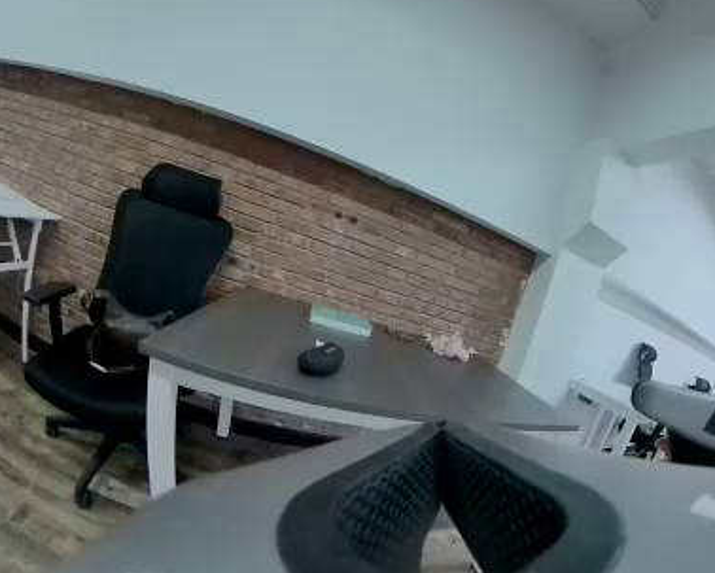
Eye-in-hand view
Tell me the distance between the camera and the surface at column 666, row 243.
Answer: About 1.49 metres
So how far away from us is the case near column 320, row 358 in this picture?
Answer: About 0.66 metres
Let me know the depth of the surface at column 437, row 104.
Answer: About 1.17 metres
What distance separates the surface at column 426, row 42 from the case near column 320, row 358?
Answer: About 1.49 metres
